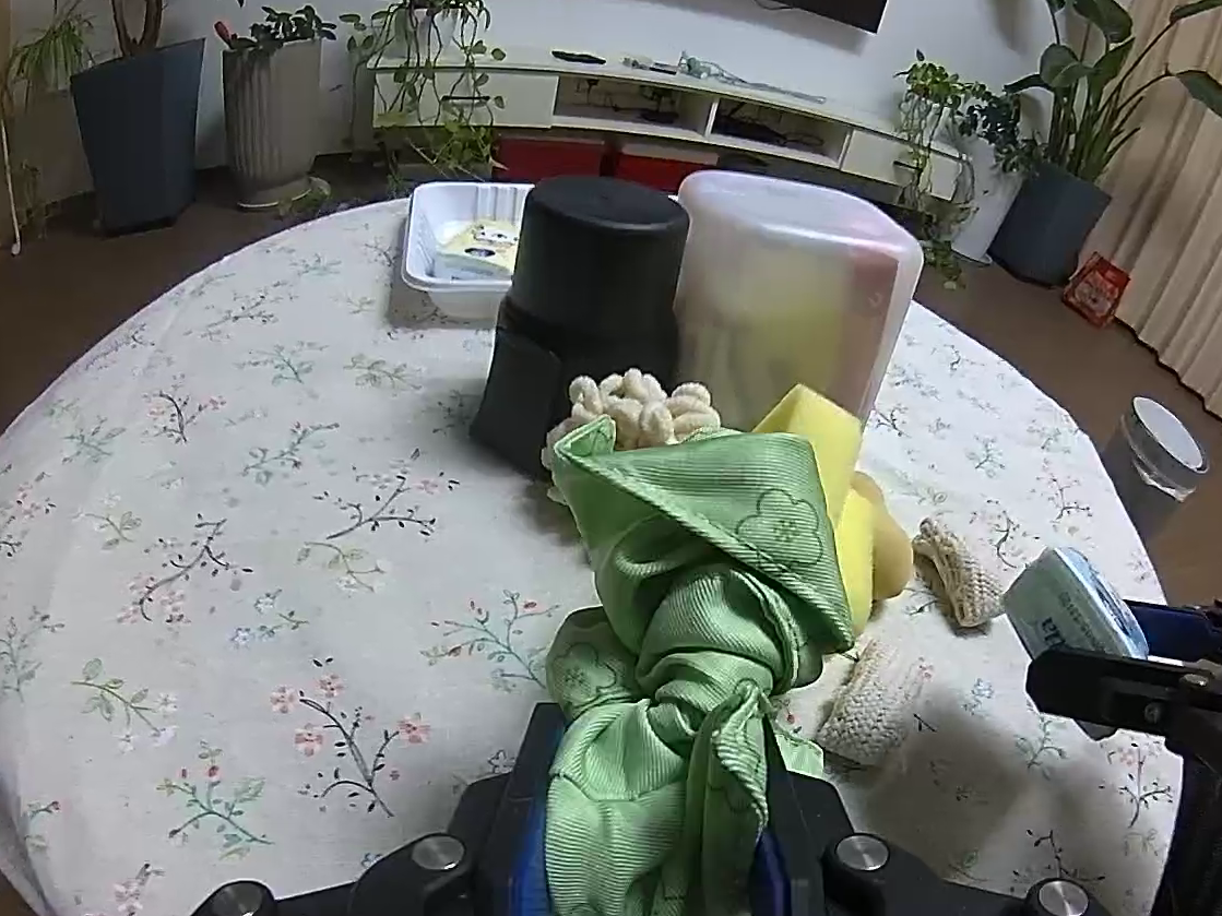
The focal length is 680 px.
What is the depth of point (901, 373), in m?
0.434
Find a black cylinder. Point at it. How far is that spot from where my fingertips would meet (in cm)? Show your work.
Where the fingertips would meet: pixel (644, 729), depth ≈ 13.1 cm
Black cylinder: pixel (598, 242), depth ≈ 23.2 cm
Ahead = object depth − fingertip depth = 23.2 − 13.1 = 10.1 cm
Right of the fingertips ≈ -1.7 cm
Down from the fingertips ≈ -15.0 cm
Straight-line distance = √(ahead² + right² + down²) = √(10.1² + (-1.7)² + (-15.0)²) = 18.2 cm
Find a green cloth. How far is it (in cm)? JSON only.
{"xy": [708, 538], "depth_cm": 10.0}
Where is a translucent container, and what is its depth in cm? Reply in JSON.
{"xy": [799, 282], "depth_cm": 25.7}
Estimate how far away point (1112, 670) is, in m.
0.141
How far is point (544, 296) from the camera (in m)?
0.251
